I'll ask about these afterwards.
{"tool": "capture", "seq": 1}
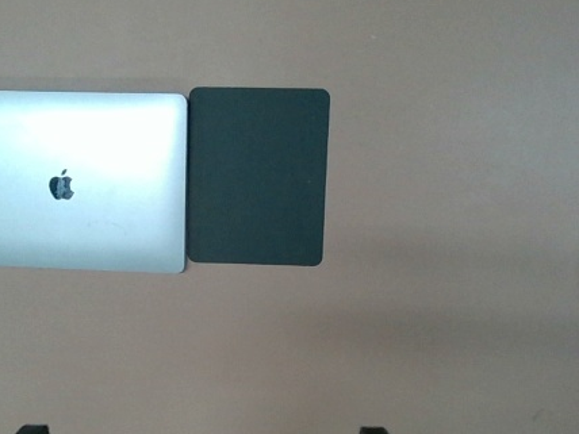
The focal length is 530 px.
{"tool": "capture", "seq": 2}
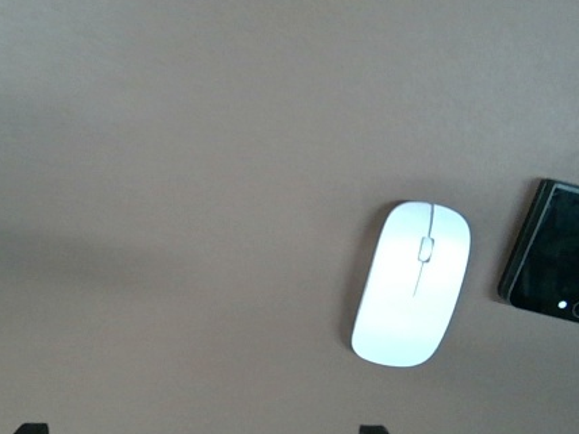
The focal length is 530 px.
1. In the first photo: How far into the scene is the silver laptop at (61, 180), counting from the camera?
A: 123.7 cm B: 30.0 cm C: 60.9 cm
C
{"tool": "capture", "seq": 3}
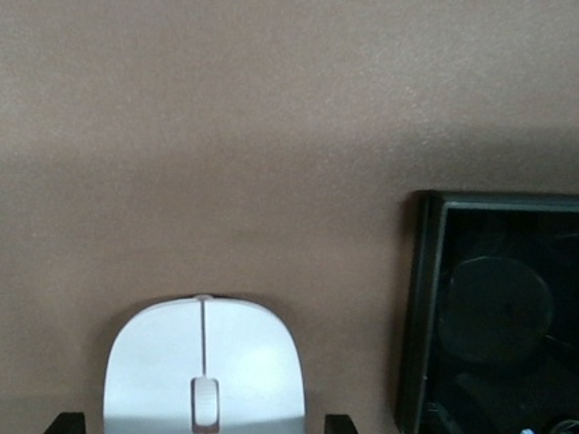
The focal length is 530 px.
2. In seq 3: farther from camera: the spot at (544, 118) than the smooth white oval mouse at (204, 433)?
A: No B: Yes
B
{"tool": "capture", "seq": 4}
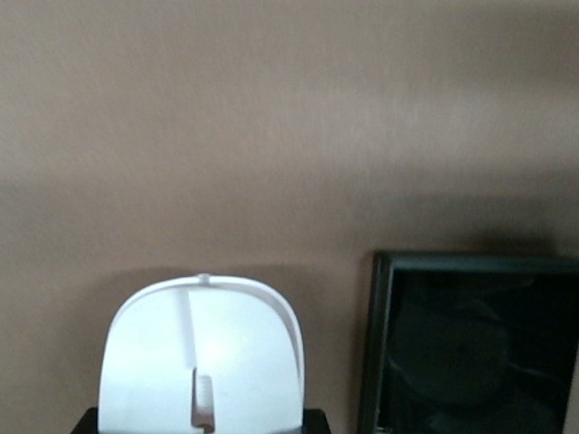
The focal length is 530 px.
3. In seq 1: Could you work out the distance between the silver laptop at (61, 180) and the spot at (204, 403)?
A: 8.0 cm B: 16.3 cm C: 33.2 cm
C
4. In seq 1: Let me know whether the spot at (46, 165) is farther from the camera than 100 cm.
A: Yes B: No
B
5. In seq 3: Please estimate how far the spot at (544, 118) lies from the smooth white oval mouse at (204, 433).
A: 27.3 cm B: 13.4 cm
B
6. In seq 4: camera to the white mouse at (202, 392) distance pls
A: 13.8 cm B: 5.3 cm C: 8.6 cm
A
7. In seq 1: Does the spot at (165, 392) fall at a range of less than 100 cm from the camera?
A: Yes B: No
A
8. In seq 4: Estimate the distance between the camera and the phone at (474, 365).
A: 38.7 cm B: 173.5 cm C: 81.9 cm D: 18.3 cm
D
